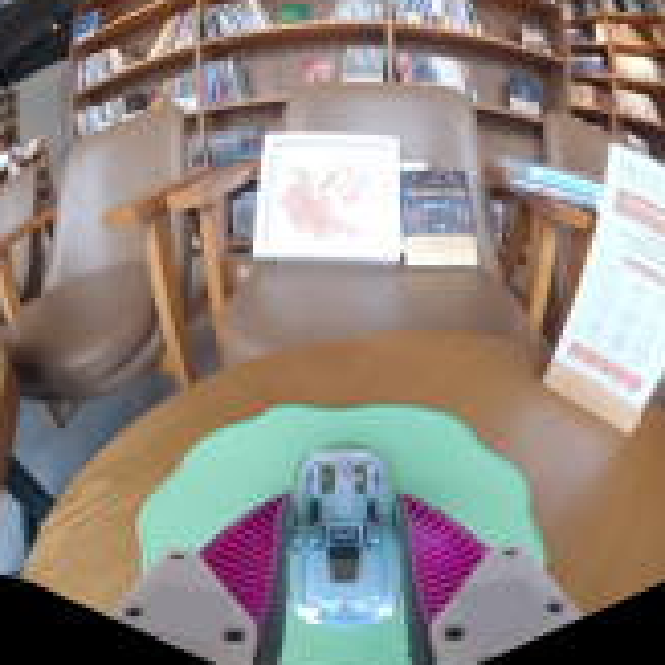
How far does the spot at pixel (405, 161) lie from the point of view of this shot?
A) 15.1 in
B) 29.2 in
B)
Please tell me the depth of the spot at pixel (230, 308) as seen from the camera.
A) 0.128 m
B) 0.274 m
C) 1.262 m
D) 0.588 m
D)
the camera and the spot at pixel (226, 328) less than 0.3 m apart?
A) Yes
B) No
B)
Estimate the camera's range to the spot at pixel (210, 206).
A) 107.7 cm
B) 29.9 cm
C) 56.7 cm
C)
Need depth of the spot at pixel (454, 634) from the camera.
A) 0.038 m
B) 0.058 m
B)
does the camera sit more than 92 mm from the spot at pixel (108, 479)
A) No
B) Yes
B)
